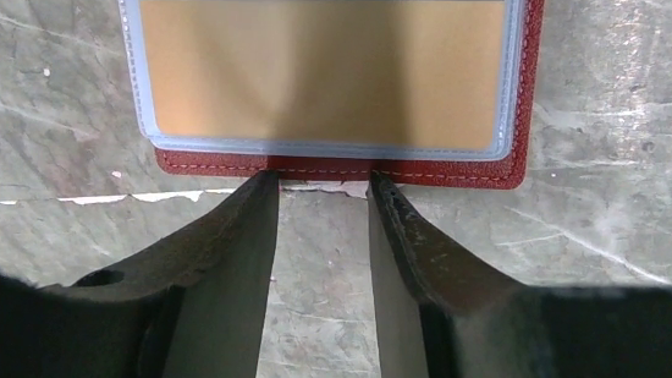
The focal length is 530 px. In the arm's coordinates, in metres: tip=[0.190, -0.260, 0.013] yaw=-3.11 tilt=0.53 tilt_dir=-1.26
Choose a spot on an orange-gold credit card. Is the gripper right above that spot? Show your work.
Orange-gold credit card: at (317, 70)
Spot straight below the gripper: (323, 182)
Offset right in the picture ≈ 0.001 m
Offset up in the picture ≈ 0.036 m
Picture right, in the arm's axes = (cos(yaw), sin(yaw)) = (cos(-3.11), sin(-3.11)) = (-1.000, -0.032)
Picture up, in the arm's axes = (-sin(yaw), cos(yaw)) = (0.032, -1.000)
Move = offset right × picture right + offset up × picture up = 0.001 × (-1.000, -0.032) + 0.036 × (0.032, -1.000) = (0.000, -0.036) m
Goal = tip + move = (0.190, -0.260) + (0.000, -0.036) = (0.190, -0.296) m
Distance to move = √(0.000² + (-0.036)²) = 0.036 m
Lined up (within 0.02 m)? 0.036 ≥ 0.02, so no
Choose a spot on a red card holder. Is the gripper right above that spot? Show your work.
Red card holder: at (524, 70)
Spot straight below the gripper: (323, 182)
Offset right in the picture ≈ 0.051 m
Offset up in the picture ≈ 0.036 m
Picture right, in the arm's axes = (cos(yaw), sin(yaw)) = (cos(-3.11), sin(-3.11)) = (-1.000, -0.032)
Picture up, in the arm's axes = (-sin(yaw), cos(yaw)) = (0.032, -1.000)
Move = offset right × picture right + offset up × picture up = 0.051 × (-1.000, -0.032) + 0.036 × (0.032, -1.000) = (-0.050, -0.038) m
Goal = tip + move = (0.190, -0.260) + (-0.050, -0.038) = (0.140, -0.298) m
Distance to move = √((-0.050)² + (-0.038)²) = 0.063 m
Lined up (within 0.02 m)? 0.063 ≥ 0.02, so no
